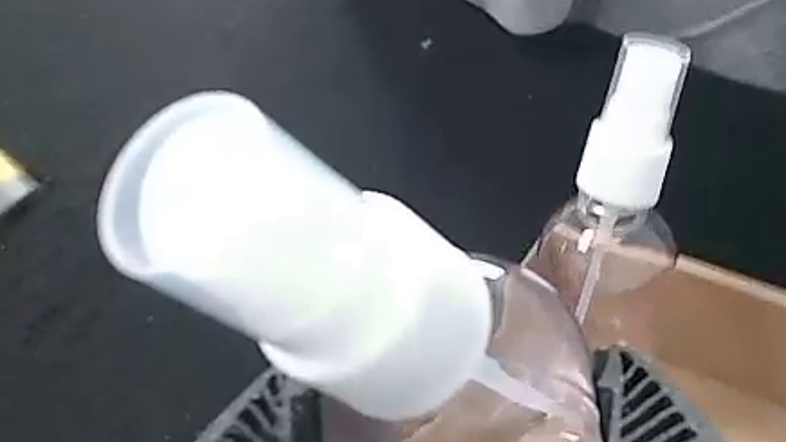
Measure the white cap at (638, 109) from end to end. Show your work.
True size ≈ 4.5 cm
Edges: (613, 204), (658, 39)
Size in pixels = sqrt((658 - 613)^2 + (204 - 39)^2) = 171 px
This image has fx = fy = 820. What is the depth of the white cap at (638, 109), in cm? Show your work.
Distance from the camera = focal length * true size / size in pixels = 820 * 4.5 / 171 = 21.6 cm
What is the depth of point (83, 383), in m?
0.305
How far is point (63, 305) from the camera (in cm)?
32.8
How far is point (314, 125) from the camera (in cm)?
39.3
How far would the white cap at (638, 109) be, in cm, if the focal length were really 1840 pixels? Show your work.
Distance from the camera = focal length * true size / size in pixels = 1840 * 4.5 / 171 = 48.4 cm
